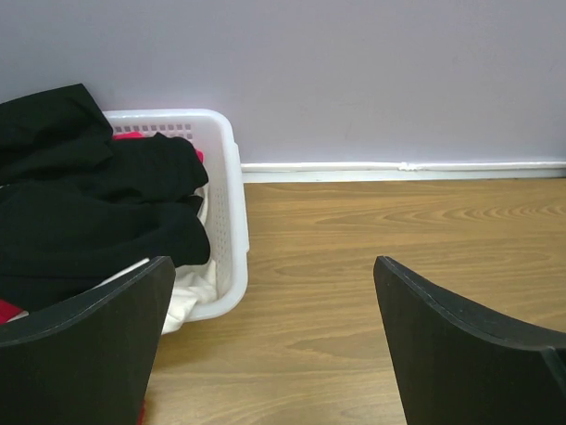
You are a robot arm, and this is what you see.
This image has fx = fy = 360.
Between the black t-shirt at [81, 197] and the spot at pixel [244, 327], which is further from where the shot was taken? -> The spot at pixel [244, 327].
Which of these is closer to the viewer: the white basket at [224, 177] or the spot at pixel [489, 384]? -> The spot at pixel [489, 384].
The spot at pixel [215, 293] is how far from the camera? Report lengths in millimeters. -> ~386 mm.
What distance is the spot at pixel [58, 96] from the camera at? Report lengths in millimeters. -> ~406 mm.
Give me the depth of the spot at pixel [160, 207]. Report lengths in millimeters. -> ~384 mm.
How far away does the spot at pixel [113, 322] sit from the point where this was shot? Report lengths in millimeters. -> ~100 mm.
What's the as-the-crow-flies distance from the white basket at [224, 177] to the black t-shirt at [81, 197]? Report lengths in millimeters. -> ~148 mm.
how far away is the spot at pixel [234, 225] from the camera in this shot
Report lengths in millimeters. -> ~371 mm.
